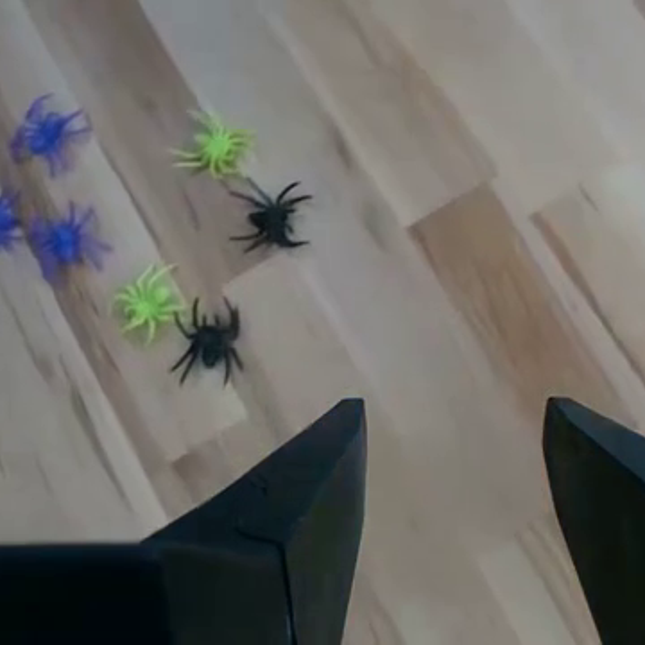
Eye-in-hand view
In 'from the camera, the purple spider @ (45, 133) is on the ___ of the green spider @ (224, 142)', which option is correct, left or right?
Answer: left
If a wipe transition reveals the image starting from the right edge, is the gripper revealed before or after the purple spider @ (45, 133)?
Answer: before
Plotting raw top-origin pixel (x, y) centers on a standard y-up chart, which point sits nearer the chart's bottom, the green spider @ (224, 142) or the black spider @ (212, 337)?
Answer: the green spider
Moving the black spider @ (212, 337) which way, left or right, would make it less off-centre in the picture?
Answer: right
